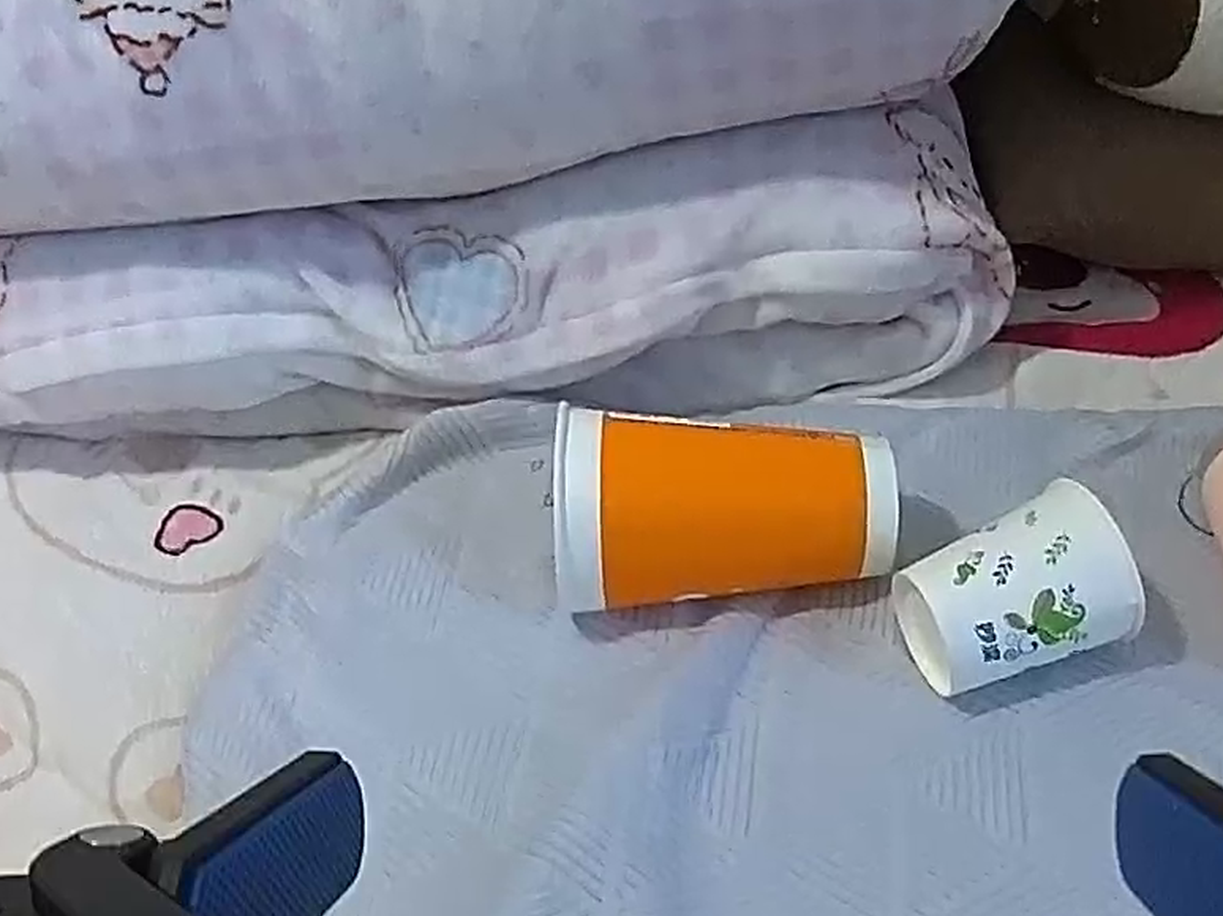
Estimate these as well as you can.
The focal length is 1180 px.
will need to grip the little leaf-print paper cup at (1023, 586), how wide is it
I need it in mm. Looks like 58 mm.
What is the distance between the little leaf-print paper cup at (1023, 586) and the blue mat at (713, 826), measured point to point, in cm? My estimate is 14 cm.
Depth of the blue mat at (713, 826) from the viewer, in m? Approximately 0.42 m.
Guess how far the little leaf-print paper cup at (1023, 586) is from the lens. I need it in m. Approximately 0.42 m.
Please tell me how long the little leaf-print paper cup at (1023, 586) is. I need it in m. About 0.09 m, I think.
